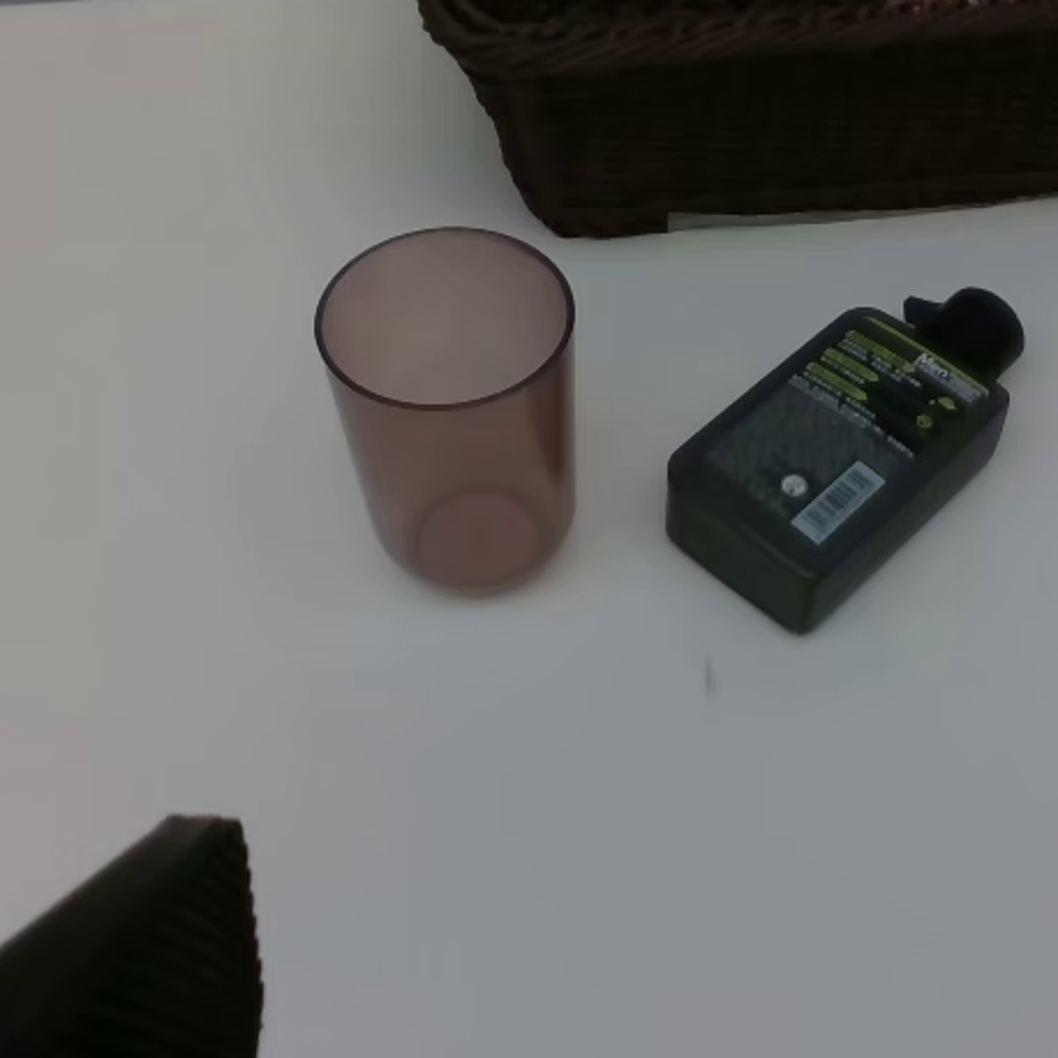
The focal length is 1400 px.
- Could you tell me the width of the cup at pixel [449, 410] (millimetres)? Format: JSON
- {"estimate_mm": 65}
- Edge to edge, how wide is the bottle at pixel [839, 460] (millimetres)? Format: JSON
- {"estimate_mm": 68}
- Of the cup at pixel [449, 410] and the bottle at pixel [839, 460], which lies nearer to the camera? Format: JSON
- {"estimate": "cup"}
